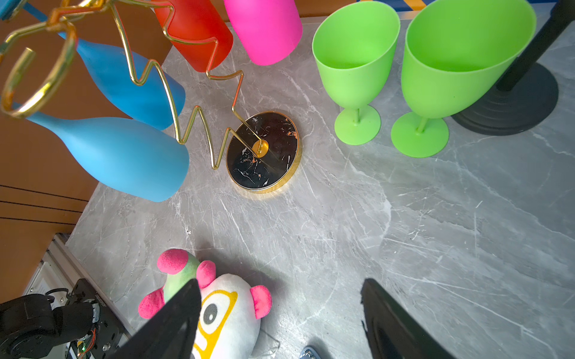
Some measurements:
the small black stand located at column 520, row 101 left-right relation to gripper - right
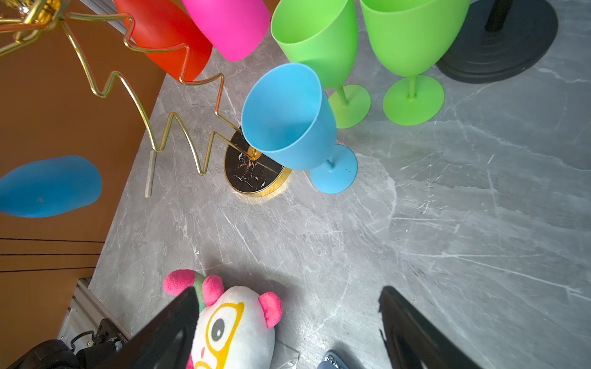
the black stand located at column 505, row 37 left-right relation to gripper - right
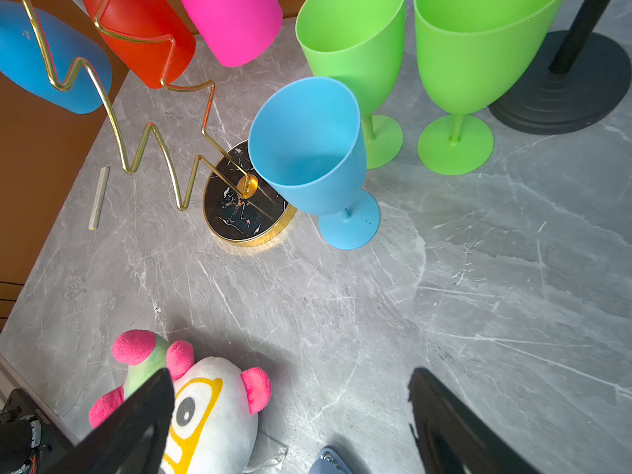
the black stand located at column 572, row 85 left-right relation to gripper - right
